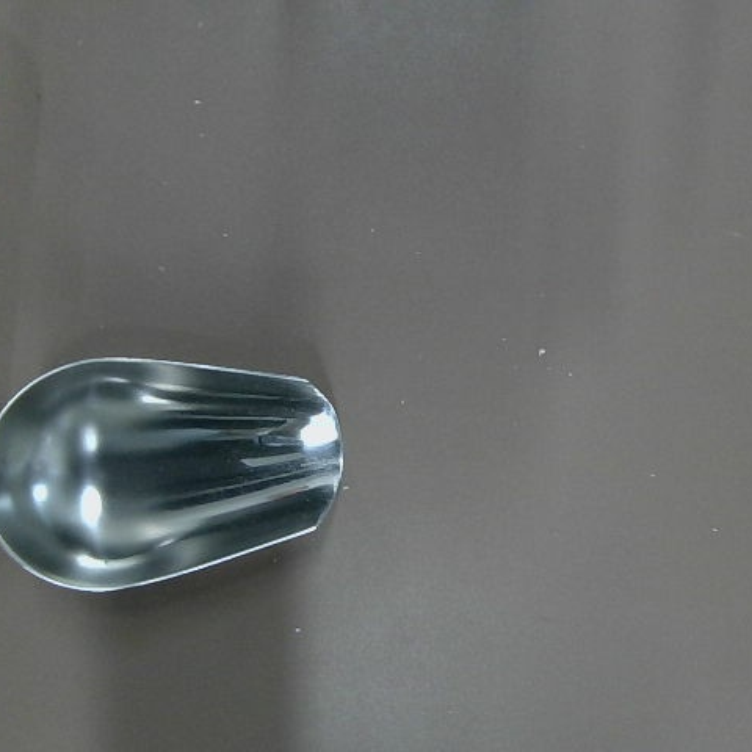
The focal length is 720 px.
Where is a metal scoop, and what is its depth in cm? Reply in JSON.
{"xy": [129, 473], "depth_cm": 32.3}
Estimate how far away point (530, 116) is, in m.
0.347
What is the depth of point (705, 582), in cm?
35.0
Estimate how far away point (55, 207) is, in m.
0.341
